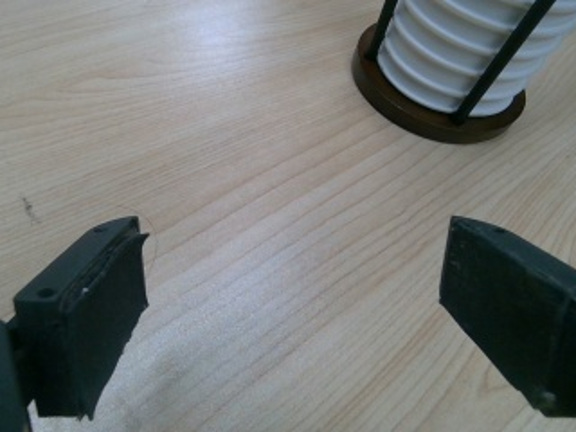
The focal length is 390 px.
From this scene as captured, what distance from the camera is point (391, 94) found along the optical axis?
23.0 centimetres

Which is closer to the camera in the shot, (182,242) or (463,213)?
(182,242)

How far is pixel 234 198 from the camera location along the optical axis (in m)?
0.185

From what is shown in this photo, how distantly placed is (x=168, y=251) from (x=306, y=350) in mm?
70

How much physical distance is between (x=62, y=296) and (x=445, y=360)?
15.0cm

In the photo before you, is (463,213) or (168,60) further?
(168,60)

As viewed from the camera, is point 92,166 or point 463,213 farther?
point 463,213

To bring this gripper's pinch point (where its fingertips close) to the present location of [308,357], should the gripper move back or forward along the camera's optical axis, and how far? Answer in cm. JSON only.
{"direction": "forward", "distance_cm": 3.9}

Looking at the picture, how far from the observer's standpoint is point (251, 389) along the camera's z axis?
14.2cm

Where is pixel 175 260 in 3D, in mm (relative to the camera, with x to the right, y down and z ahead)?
(-48, 19, 162)

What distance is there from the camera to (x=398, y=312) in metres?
0.171

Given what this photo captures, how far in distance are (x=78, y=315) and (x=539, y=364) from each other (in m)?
0.082

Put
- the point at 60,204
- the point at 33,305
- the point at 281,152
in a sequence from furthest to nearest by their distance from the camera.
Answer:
the point at 281,152, the point at 60,204, the point at 33,305

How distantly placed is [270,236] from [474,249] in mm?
100

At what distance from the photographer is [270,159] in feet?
0.663

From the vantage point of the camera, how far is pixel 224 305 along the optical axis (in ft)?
0.515

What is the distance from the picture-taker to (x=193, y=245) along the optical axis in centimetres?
16.8

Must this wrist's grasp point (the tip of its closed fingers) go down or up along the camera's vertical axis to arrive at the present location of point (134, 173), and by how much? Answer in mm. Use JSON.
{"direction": "up", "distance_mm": 28}

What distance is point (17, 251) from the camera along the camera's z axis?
0.150m

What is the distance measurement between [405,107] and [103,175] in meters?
0.166

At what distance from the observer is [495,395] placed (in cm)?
16.0

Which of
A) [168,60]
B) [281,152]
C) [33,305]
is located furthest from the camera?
[168,60]

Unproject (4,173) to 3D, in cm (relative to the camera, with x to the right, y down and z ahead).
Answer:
(-13.0, -1.9, 16.7)

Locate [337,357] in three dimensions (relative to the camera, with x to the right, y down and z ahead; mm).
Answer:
(19, 55, 155)

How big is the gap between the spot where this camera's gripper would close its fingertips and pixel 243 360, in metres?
0.060

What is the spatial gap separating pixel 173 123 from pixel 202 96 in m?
0.027

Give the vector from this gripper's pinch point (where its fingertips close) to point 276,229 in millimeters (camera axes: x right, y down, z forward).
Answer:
(-5, -1, 67)
